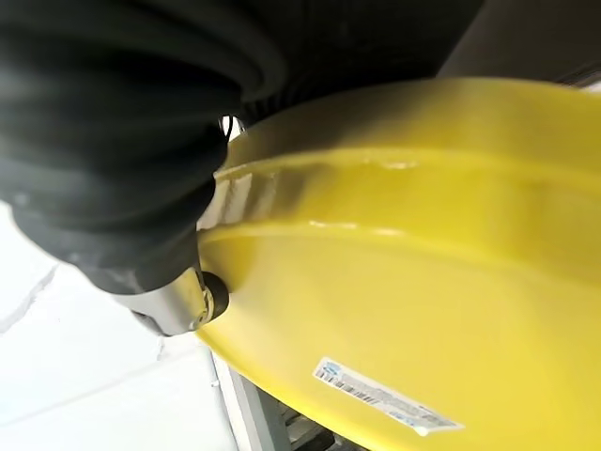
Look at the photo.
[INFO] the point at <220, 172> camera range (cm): 9.3
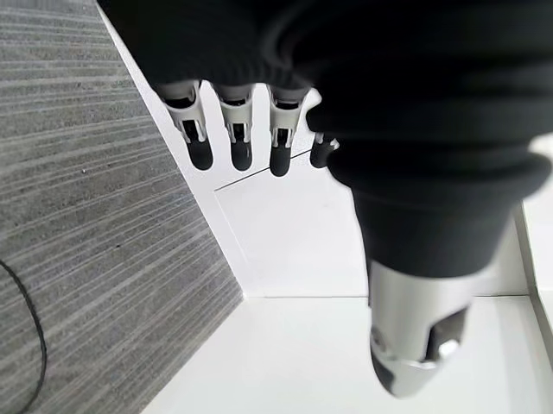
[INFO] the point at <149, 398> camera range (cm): 64.4
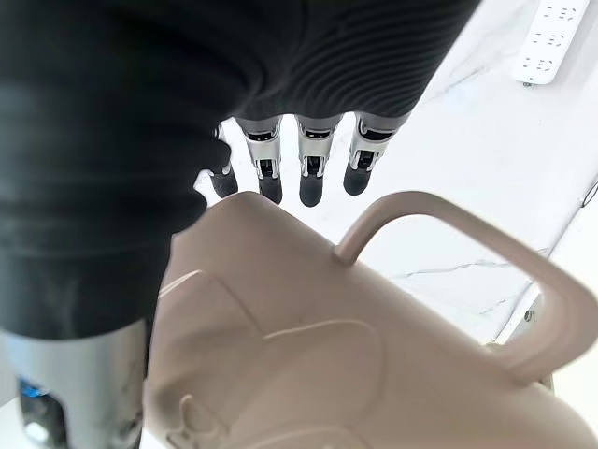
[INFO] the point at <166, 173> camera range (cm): 6.1
